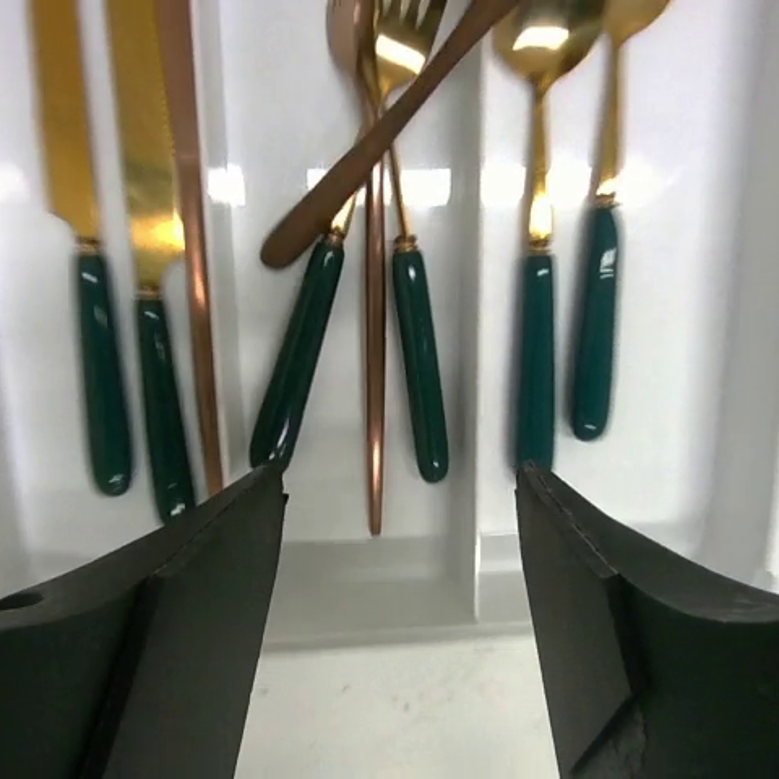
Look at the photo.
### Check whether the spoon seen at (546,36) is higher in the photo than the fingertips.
Yes.

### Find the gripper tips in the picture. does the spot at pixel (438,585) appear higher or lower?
In the picture, the spot at pixel (438,585) appears lower than the gripper tips.

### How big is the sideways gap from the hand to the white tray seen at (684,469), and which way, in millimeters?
Maybe 108 millimeters right.

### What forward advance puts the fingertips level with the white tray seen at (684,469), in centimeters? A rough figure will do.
Estimated 6 centimeters.

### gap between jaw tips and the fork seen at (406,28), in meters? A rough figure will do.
approx 0.14 meters

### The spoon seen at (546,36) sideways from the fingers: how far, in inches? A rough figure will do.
2 inches right, roughly.

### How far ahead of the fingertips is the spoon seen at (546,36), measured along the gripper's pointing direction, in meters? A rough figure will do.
Estimated 0.13 meters.

